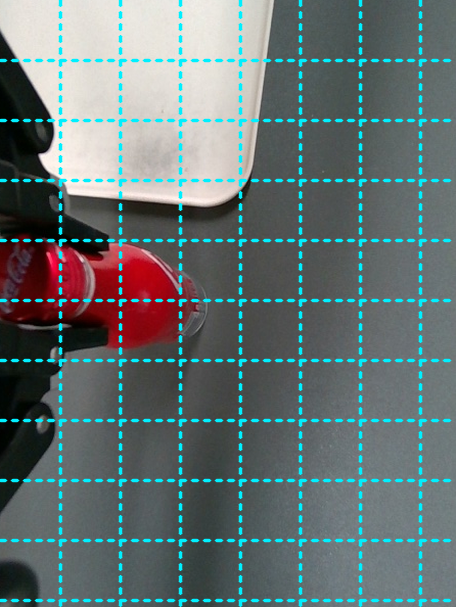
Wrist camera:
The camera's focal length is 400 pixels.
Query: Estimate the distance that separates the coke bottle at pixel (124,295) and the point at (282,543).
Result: ~23.1 cm
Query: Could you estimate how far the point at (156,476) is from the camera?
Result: ~29.2 cm
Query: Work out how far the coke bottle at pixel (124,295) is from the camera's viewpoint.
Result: ~15.4 cm
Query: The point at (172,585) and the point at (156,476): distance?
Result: ~8.2 cm
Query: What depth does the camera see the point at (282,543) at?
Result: ~28.0 cm
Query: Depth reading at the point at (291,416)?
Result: ~28.3 cm
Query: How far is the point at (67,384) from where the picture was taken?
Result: ~30.2 cm
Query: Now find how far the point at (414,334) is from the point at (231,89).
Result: ~22.3 cm
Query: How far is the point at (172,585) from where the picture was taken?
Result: ~28.8 cm
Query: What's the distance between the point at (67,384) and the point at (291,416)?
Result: ~17.2 cm
